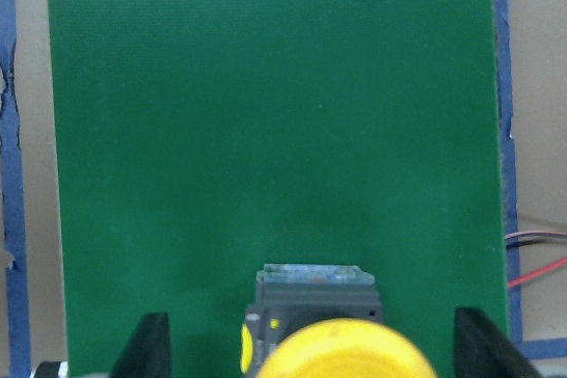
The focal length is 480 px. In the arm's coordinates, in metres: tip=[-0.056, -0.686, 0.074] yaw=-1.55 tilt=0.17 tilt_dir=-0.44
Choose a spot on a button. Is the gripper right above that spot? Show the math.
Button: at (345, 356)
Going straight down, the gripper lands at: (309, 323)
Offset right in the image ≈ 0.004 m
Offset up in the image ≈ 0.003 m
Image right, in the arm's axes = (cos(yaw), sin(yaw)) = (cos(-1.55), sin(-1.55)) = (0.021, -1.000)
Image up, in the arm's axes = (-sin(yaw), cos(yaw)) = (1.000, 0.021)
Move = offset right × image right + offset up × image up = 0.004 × (0.021, -1.000) + 0.003 × (1.000, 0.021) = (0.003, -0.004) m
Target = tip + move = (-0.056, -0.686) + (0.003, -0.004) = (-0.053, -0.690) m
Distance to move = √(0.003² + (-0.004)²) = 0.005 m
Lined up (within 0.02 m)? 0.005 < 0.02, so yes
